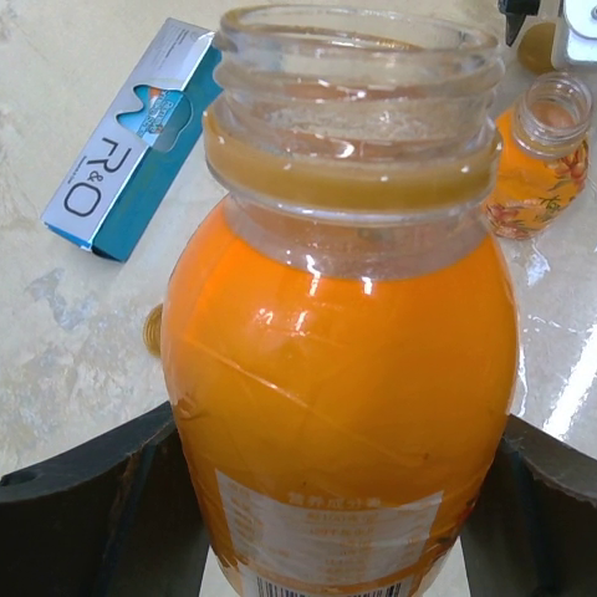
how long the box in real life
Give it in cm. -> 18.6 cm
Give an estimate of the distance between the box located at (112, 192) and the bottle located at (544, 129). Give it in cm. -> 28.7 cm
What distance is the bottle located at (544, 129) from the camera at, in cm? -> 24.4 cm
